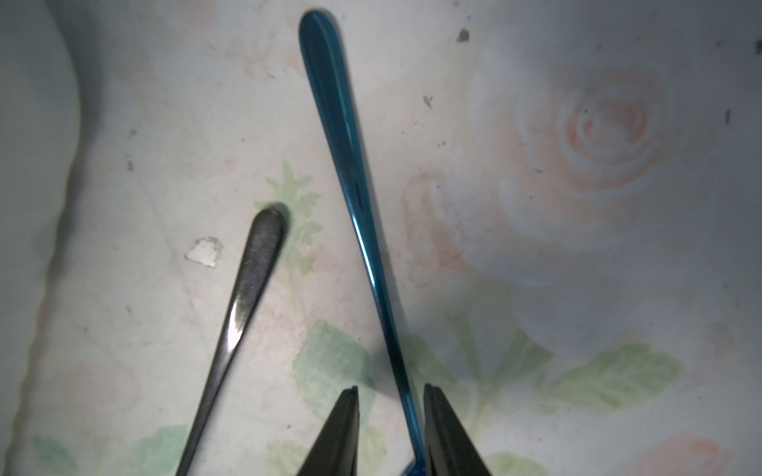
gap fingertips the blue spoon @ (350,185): 70 millimeters
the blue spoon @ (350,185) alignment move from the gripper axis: 12 millimeters to the left, then 64 millimeters up
